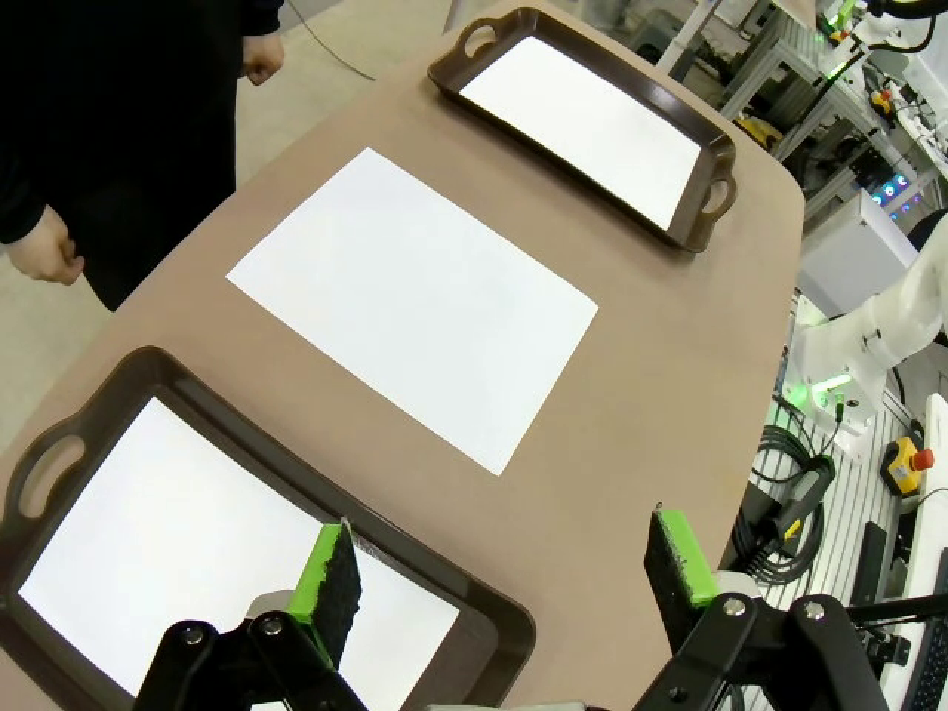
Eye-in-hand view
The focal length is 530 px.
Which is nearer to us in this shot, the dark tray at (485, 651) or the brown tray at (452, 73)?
Of the dark tray at (485, 651) and the brown tray at (452, 73), the lower depth value goes to the dark tray.
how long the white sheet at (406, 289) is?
At its longest, the white sheet at (406, 289) measures roughly 29.6 centimeters.
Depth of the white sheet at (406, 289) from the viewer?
The range from the camera to the white sheet at (406, 289) is 48.4 centimeters.
